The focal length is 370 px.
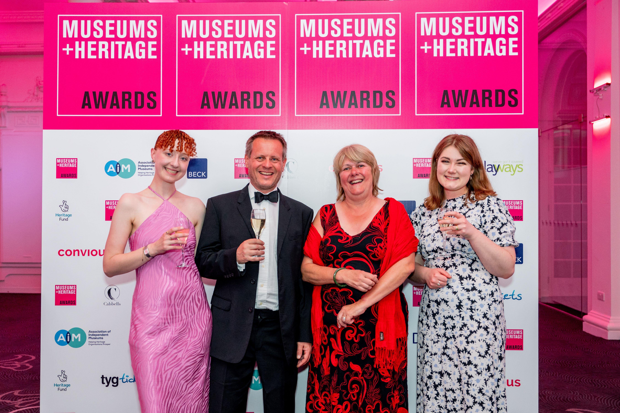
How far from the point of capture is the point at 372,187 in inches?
88.8

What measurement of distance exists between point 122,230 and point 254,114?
1.37 m

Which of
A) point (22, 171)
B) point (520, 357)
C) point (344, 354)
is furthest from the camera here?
point (22, 171)

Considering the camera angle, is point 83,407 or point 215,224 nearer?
point 215,224

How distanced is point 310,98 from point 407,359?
2.07m

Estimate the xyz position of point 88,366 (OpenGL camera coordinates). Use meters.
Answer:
(-1.75, -1.27, -2.96)

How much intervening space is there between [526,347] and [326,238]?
196 centimetres

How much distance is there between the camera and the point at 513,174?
9.57ft

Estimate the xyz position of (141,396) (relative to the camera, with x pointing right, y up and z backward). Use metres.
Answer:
(-0.94, -1.05, -2.08)

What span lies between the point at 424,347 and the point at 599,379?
2982 mm

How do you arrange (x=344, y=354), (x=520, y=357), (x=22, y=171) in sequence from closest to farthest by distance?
(x=344, y=354) < (x=520, y=357) < (x=22, y=171)

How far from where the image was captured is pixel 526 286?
2895mm

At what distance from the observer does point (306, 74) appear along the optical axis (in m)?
2.97

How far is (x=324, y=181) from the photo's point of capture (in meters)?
2.96

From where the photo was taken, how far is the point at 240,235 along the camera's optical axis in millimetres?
2154

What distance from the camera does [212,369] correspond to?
2160mm

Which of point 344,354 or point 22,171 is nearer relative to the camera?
point 344,354

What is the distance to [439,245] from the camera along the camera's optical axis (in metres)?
2.18

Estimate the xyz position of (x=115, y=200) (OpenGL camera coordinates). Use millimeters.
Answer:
(-1564, 50, -3012)

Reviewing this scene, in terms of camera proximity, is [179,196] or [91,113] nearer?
[179,196]

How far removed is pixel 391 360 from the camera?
2.00m

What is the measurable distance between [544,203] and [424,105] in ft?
18.2

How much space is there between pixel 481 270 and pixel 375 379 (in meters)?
0.85
